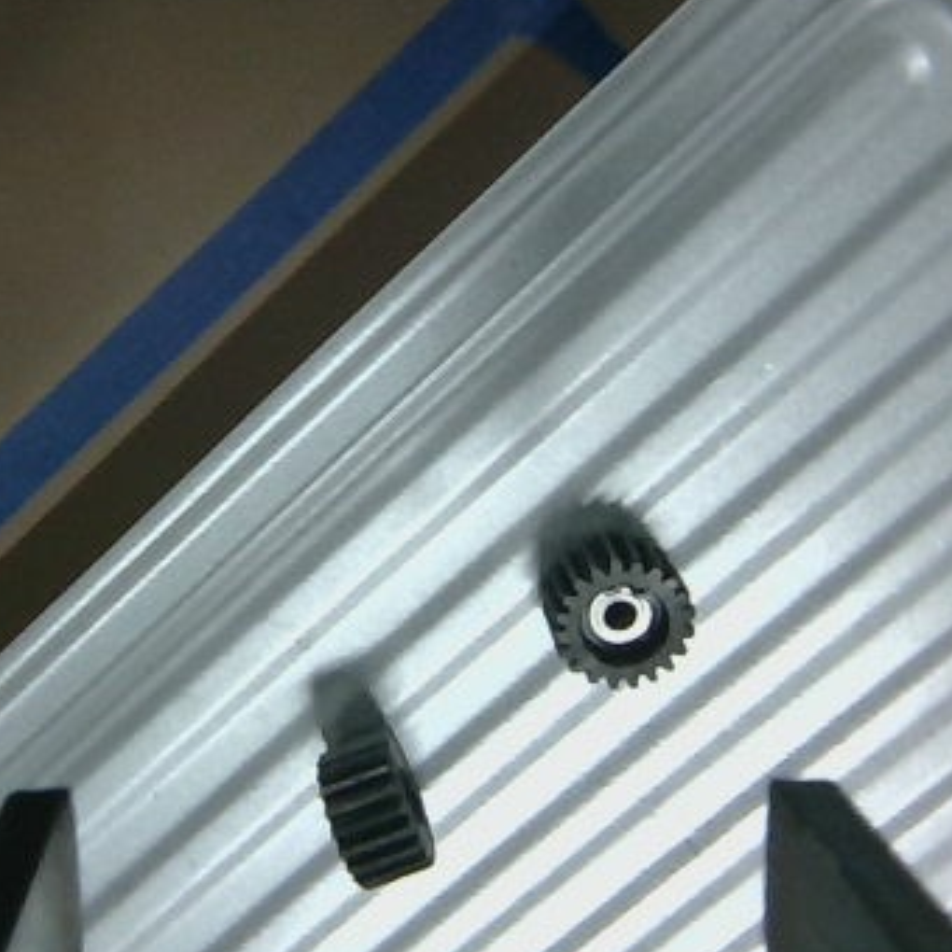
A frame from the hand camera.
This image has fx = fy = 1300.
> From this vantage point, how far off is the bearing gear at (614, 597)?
19.7 cm
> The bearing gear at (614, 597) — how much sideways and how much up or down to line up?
3.3 cm to the right and 1.8 cm up
